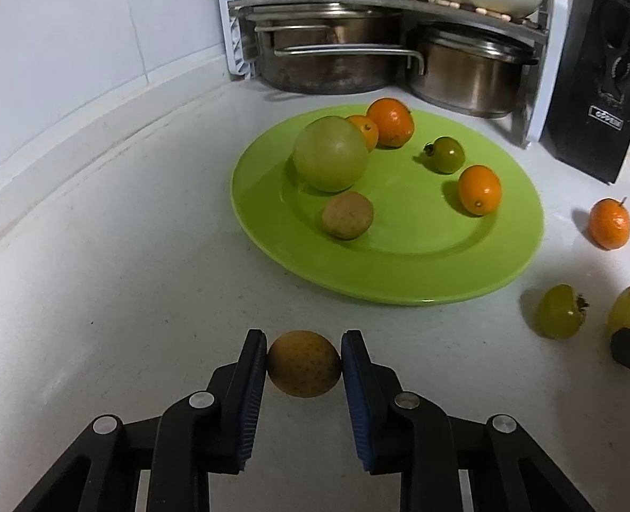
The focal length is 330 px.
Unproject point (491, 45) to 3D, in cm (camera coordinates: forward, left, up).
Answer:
(25.5, -18.8, 22.0)

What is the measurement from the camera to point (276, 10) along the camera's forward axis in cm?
28.4

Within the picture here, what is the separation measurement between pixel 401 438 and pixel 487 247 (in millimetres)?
142

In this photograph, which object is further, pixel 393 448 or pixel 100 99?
pixel 100 99

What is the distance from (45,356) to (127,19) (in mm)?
359

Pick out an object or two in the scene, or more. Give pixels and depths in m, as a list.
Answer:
- small speckled yellow-brown fruit [303,363]: 0.110 m
- lime-green oval plate [414,278]: 0.159 m

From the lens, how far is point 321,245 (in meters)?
0.18

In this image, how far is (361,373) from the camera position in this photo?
93 mm

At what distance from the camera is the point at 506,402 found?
0.12 metres

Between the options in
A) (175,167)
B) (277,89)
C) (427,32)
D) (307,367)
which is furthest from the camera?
(277,89)

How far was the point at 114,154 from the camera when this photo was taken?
0.988ft

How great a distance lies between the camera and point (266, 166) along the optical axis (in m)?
0.23

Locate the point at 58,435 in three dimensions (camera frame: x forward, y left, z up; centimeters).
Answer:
(11.3, 13.4, -9.5)

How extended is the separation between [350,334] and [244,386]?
1.80 inches

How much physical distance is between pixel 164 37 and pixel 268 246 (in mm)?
348

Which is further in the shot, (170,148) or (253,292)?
(170,148)

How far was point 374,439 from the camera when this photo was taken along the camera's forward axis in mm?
70

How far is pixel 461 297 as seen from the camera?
14.6 cm
